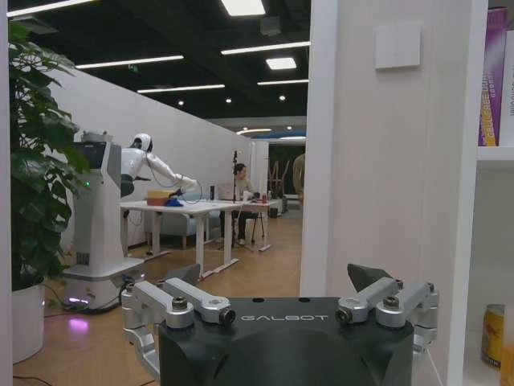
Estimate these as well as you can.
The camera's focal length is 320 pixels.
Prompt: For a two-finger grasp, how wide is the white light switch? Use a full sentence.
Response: For the white light switch, the width is 3.5 in.

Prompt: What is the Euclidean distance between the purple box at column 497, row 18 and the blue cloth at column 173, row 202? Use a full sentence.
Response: Taking depth into account, the purple box at column 497, row 18 and the blue cloth at column 173, row 202 are 121.4 in apart.

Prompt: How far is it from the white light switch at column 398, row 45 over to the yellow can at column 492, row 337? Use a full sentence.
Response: The direct distance between the white light switch at column 398, row 45 and the yellow can at column 492, row 337 works out to 22.9 in.

